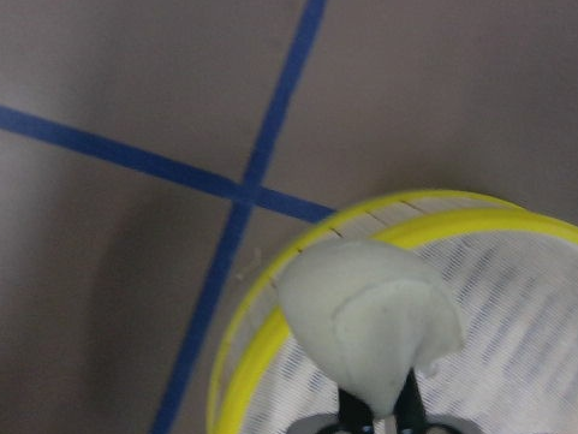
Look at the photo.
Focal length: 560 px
Measure the straight-line distance from the surface at [285, 84] to the surface at [305, 303]. Give it in centimetres. A rough figure will do. Leave out the unit. 14
If you stretched a string from the surface at [486, 189] straight to the surface at [542, 120], how long would it be in centimetres? A rough figure will do. Leave out the unit. 5
Has the surface at [486, 189] got more than 40 centimetres of space between it and the camera? (yes/no) no
Would you say the surface at [270, 105] lies more than 10 centimetres from where the camera is? (yes/no) yes
Depth estimate for the surface at [285, 84], please. Give it in centimetres. A rough figure will do. Leave out the unit. 26
Please compute the straight-line distance between the surface at [120, 71] and the surface at [270, 105]. Give it in centimetres. A rough figure will do. Leave out the unit. 7
Camera distance of the surface at [456, 78] in centimetres? A rough figure will do. Leave out the unit. 27
